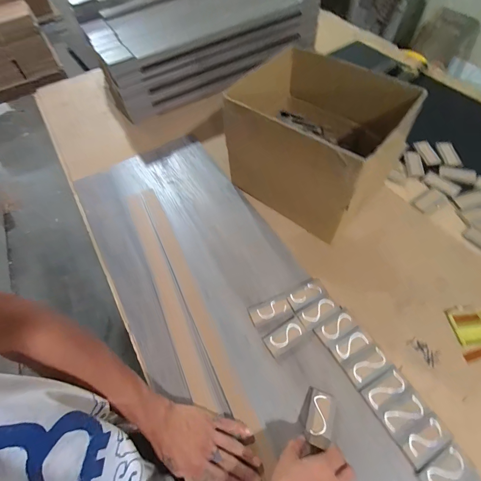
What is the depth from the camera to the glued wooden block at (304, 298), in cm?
60.1
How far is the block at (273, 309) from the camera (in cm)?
58.2
